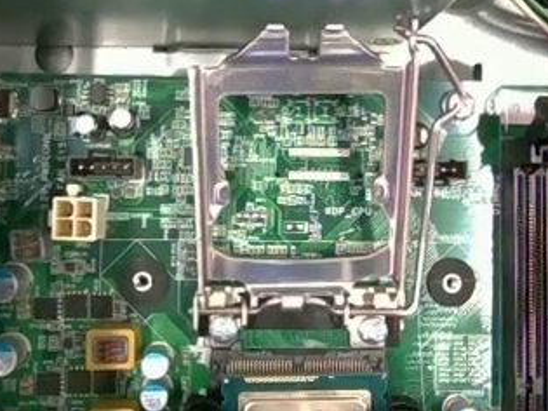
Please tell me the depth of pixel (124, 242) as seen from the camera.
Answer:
16.6 cm
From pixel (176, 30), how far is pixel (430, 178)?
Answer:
6.8 cm
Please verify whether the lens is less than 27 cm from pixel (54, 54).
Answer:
Yep
